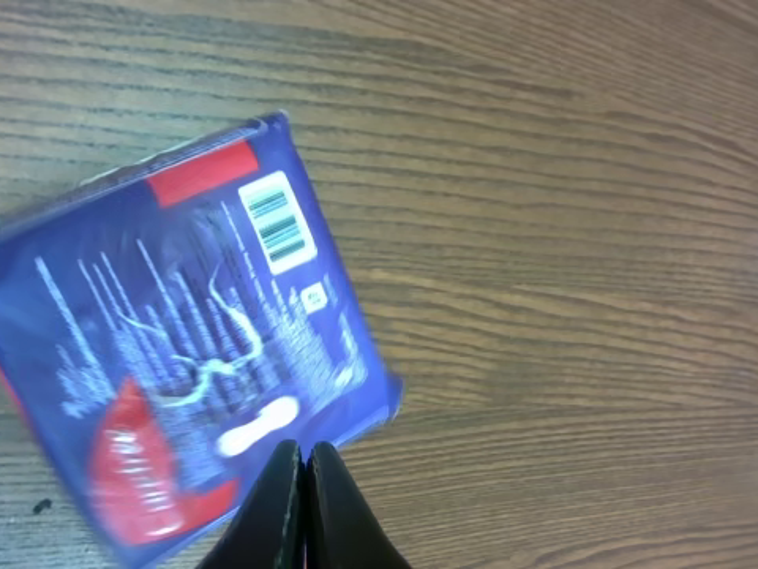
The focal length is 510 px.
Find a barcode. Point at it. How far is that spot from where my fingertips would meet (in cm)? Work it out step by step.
Where the fingertips would meet: at (302, 470), depth ≈ 9.5 cm
Barcode: at (270, 206), depth ≈ 18.0 cm
Forward = object depth − fingertip depth = 18.0 − 9.5 = 8.5 cm
Right of the fingertips ≈ -1.1 cm
Down from the fingertips ≈ -6.1 cm
Distance = √(forward² + right² + down²) = √(8.5² + (-1.1)² + (-6.1)²) = 10.5 cm
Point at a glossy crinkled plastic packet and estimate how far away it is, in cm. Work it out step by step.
Location: (166, 310)
Opposite edges: (23, 416), (345, 271)
Span in the image = √((345 − 23)² + (416 − 271)²) = 353 px
Physical span ≈ 12.0 cm
Depth = focal length × physical span ÷ span in the image = 510 × 12.0 ÷ 353 = 17.3 cm
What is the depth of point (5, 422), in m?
0.20
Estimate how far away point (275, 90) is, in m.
0.23
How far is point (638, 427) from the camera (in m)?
0.34
